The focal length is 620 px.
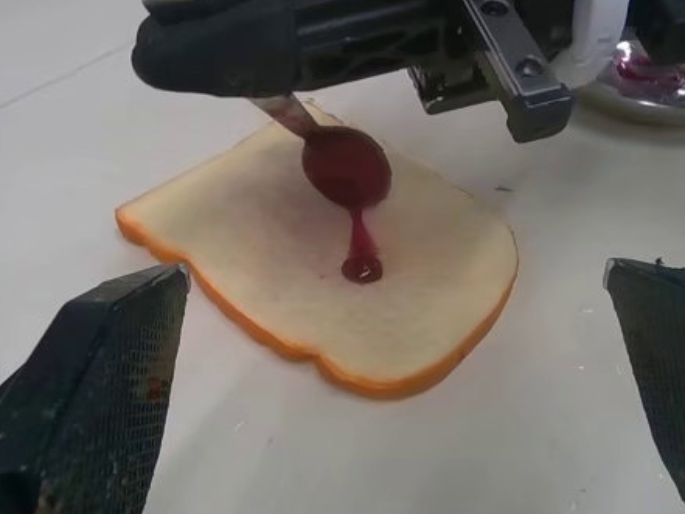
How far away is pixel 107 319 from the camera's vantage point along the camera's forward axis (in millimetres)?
75

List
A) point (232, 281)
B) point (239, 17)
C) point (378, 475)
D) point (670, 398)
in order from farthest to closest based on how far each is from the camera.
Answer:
point (232, 281) > point (378, 475) > point (239, 17) > point (670, 398)

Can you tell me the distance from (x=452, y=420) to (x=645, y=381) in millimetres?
101

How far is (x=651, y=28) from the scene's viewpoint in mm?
154

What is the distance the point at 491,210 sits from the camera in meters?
0.250

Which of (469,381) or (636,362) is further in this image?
(469,381)

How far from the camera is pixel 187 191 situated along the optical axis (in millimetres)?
240

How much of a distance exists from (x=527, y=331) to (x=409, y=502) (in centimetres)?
7.3

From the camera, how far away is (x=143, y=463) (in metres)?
0.083

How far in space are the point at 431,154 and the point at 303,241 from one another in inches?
3.24

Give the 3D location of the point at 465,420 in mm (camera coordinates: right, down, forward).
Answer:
(37, 50, 187)

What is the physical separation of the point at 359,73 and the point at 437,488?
11.6 centimetres

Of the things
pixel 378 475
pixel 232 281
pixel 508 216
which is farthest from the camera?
pixel 508 216

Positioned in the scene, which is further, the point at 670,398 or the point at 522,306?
the point at 522,306

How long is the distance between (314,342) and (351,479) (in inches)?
1.71

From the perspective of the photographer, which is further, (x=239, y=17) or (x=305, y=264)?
(x=305, y=264)

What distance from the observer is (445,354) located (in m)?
0.194

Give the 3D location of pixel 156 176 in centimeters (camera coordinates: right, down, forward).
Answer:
(-7.9, -3.4, 26.0)

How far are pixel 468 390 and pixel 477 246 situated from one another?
0.183 feet

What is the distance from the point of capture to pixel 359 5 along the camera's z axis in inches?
5.84

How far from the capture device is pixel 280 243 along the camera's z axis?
224 mm

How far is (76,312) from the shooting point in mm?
77

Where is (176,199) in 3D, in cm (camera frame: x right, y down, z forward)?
(-6.4, -2.2, 23.7)
